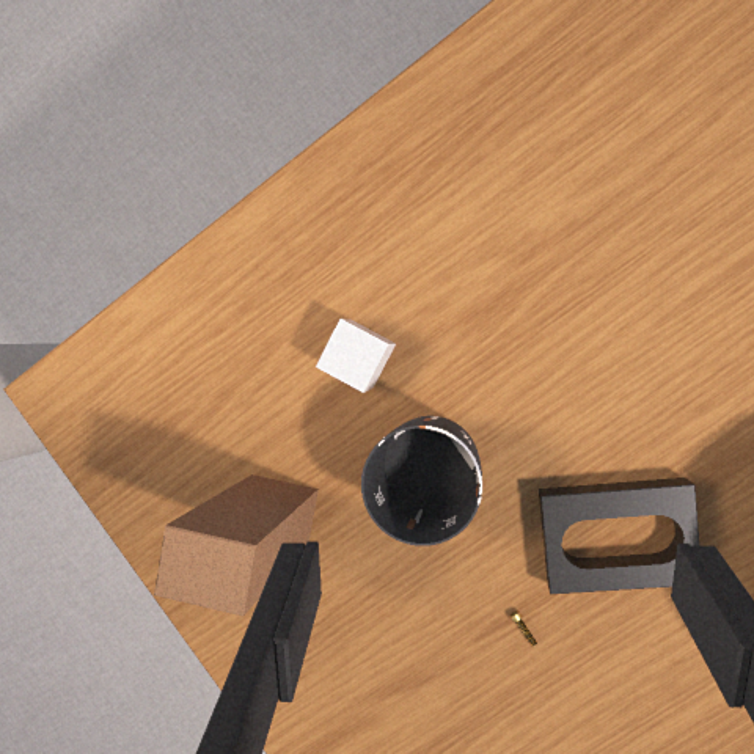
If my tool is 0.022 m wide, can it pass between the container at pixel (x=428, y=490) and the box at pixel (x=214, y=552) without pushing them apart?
yes
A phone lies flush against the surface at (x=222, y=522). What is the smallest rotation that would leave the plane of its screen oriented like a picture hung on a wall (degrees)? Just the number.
0
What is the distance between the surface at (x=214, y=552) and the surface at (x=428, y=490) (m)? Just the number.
0.133
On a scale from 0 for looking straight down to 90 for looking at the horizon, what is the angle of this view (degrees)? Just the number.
10
